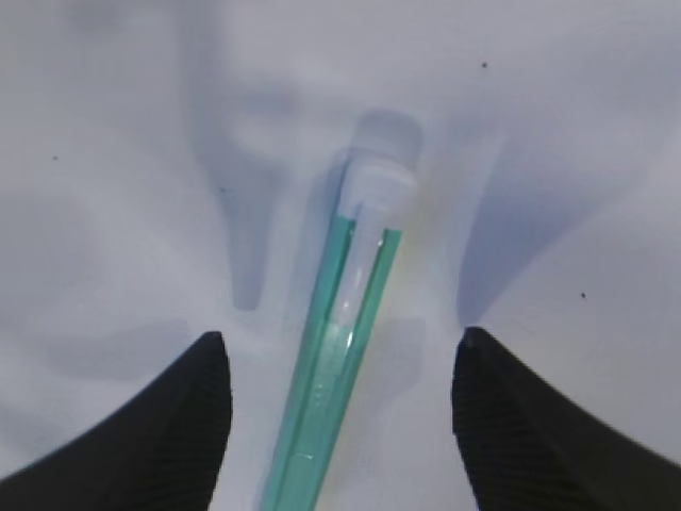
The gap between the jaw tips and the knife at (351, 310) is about 1 cm.
